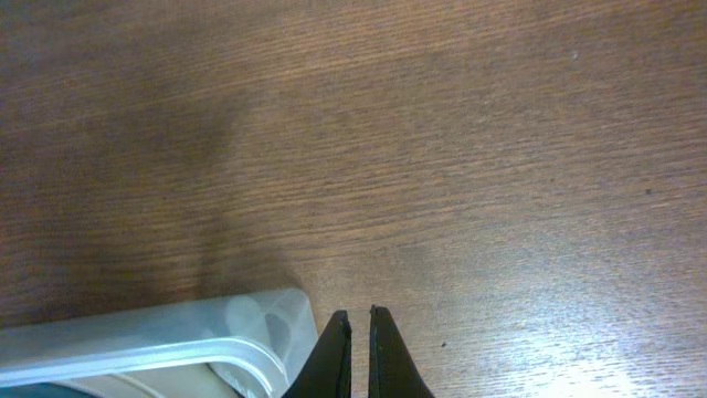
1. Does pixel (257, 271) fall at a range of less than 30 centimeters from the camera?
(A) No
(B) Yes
(B)
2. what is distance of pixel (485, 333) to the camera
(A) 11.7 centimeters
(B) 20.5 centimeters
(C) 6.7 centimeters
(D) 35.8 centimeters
(B)
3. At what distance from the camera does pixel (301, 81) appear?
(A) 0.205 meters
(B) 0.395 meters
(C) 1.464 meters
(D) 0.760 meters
(A)
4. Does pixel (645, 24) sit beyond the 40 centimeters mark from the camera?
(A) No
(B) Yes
(A)
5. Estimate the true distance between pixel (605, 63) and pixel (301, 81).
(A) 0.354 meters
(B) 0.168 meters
(B)
